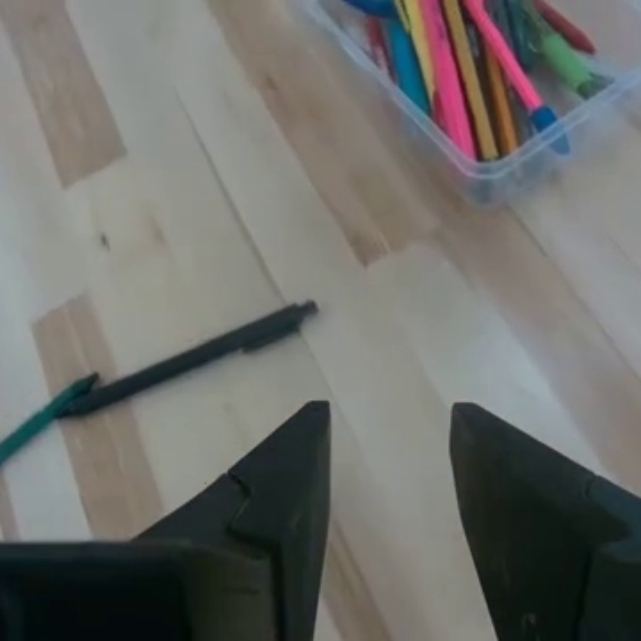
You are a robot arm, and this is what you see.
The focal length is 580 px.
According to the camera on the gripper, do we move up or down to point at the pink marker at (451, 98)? up
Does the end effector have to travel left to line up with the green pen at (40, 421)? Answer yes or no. yes
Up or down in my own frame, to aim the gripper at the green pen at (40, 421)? down
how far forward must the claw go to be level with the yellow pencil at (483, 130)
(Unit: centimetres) roughly 20.8 centimeters
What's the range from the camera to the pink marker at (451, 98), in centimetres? roughly 28.8 centimeters
